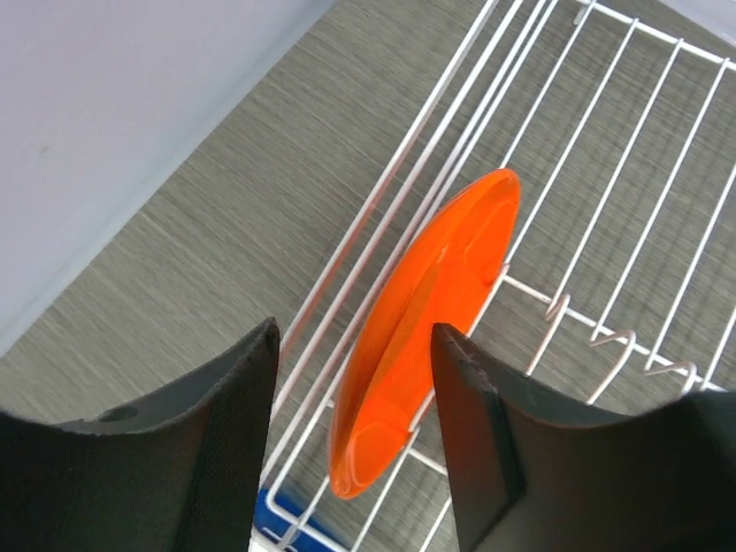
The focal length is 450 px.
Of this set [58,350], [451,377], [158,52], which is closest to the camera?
[451,377]

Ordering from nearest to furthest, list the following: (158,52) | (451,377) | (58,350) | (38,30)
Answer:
(451,377) → (38,30) → (158,52) → (58,350)

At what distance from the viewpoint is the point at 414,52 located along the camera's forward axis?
303mm

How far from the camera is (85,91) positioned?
234mm

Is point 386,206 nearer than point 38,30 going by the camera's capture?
No

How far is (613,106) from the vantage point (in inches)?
11.41

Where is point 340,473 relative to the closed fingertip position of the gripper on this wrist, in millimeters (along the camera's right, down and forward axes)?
(-6, 47, 0)

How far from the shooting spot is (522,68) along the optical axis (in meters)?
0.297

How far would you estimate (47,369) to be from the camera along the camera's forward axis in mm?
273

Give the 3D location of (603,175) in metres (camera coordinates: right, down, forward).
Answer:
(0.147, -0.065, 0.282)

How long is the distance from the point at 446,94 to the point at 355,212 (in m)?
0.100

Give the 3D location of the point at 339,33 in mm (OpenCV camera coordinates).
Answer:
(-20, -168, 309)

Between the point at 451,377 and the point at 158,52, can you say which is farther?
the point at 158,52

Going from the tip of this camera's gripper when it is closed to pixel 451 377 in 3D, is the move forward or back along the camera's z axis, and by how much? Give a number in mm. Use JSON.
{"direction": "back", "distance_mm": 32}

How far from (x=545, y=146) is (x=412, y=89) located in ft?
0.310

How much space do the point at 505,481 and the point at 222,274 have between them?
0.237 m

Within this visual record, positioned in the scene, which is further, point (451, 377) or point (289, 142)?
point (289, 142)

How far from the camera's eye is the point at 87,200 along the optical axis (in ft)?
0.914

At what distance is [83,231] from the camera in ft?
0.939

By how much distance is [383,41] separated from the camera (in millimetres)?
306

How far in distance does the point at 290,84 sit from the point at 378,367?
237 millimetres

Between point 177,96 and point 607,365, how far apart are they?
1.018ft

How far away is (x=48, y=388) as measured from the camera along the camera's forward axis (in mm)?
271

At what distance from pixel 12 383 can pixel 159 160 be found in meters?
0.165

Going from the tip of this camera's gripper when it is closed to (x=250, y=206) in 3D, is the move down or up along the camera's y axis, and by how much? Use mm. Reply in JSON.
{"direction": "up", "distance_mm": 64}

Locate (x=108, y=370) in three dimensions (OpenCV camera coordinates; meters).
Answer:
(-0.158, 0.056, 0.271)

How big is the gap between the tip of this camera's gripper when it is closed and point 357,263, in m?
0.131
